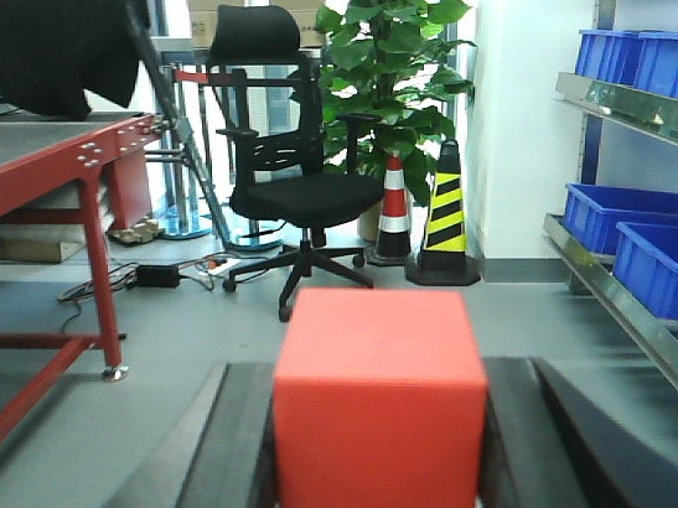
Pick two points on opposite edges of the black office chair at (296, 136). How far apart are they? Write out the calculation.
True size ~ 109.9 cm
Opposite edges: (287, 12), (306, 275)
Apparent size = sqrt((306 - 287)**2 + (275 - 12)**2) = 264 px
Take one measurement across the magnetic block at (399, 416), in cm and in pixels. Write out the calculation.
True size ~ 3.1 cm
Opposite edges: (274, 414), (483, 418)
Apparent size = sqrt((483 - 274)**2 + (418 - 414)**2) = 209 px
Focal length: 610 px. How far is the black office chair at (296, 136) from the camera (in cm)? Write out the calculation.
Distance from the camera = focal length * true size / apparent size = 610 * 109.9 / 264 = 253.9 cm
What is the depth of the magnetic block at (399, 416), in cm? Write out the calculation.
Distance from the camera = focal length * true size / apparent size = 610 * 3.1 / 209 = 9.0 cm
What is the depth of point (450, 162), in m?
2.542
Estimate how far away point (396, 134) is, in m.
2.734
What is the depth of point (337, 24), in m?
2.822
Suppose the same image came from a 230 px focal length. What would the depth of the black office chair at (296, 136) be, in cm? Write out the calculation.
Distance from the camera = focal length * true size / apparent size = 230 * 109.9 / 264 = 95.7 cm
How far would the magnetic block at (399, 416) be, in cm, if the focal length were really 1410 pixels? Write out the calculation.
Distance from the camera = focal length * true size / apparent size = 1410 * 3.1 / 209 = 20.9 cm
